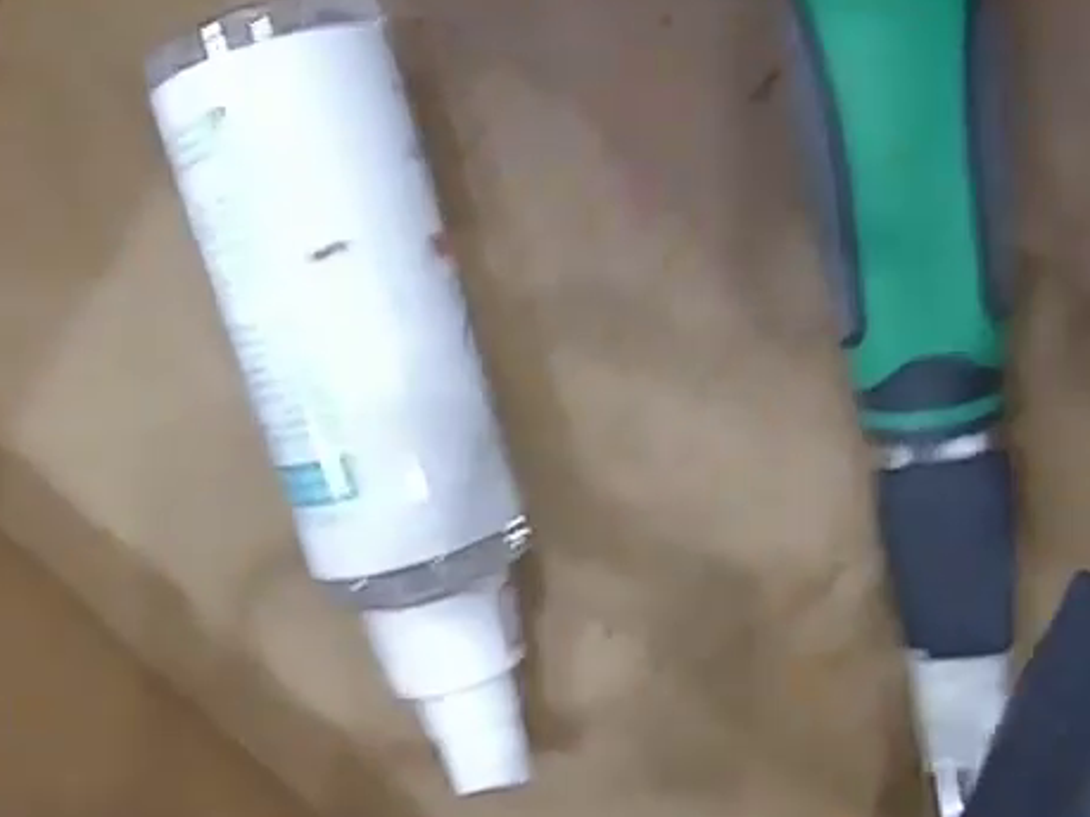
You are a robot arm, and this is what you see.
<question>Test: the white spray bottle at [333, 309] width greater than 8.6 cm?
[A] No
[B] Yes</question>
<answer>[A]</answer>
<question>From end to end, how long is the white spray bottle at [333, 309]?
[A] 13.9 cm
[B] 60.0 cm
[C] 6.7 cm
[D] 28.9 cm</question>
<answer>[A]</answer>
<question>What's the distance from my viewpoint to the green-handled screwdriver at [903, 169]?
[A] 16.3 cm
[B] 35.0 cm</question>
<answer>[A]</answer>
